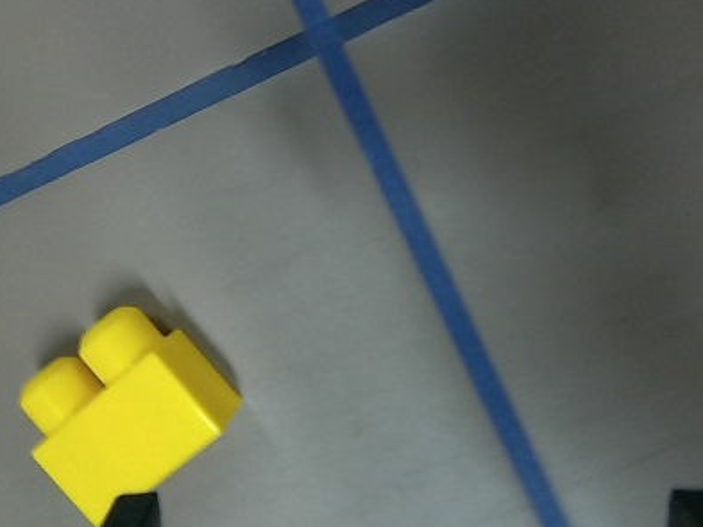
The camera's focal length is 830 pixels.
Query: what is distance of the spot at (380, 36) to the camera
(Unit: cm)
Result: Looks like 27.4 centimetres.
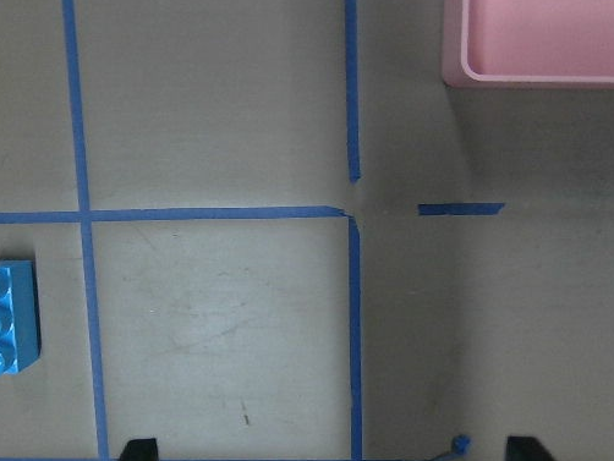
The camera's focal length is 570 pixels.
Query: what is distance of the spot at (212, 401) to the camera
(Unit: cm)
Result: Looks like 52.5 centimetres.
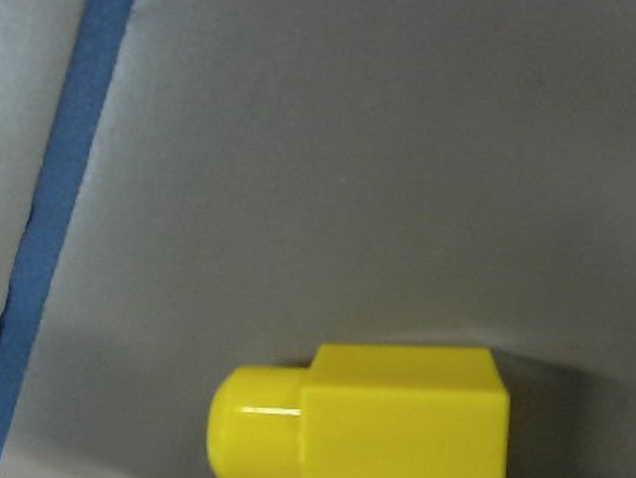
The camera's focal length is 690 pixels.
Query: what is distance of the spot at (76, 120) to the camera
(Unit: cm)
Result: Looks like 15.9 centimetres.
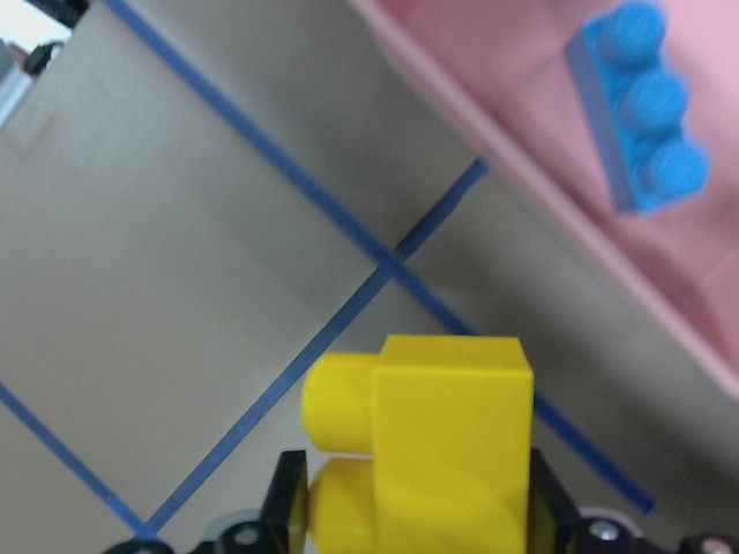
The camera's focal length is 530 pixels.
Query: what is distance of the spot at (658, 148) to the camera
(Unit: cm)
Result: Looks like 24.9 centimetres.
